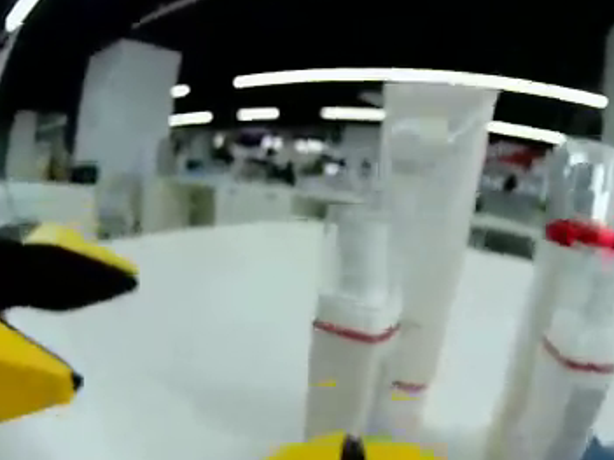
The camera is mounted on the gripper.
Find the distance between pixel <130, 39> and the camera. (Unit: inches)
That's 149.9 inches.

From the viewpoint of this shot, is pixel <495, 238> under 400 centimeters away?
yes

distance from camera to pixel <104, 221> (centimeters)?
Estimated at 324.8 centimeters.

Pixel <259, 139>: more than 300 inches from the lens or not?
no

